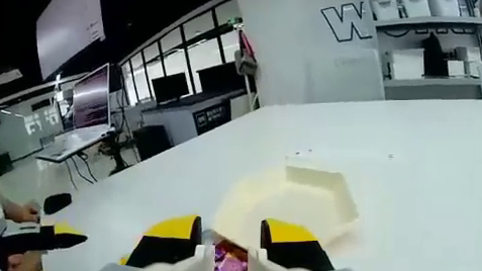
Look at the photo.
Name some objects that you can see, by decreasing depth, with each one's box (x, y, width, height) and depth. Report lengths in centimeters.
black computer monitor: [198, 63, 48, 30]; 354.2 cm
black computer monitor: [152, 73, 37, 30]; 296.3 cm
black computer monitor: [73, 65, 37, 63]; 73.2 cm
cream octagonal tray: [213, 157, 146, 91]; 34.2 cm

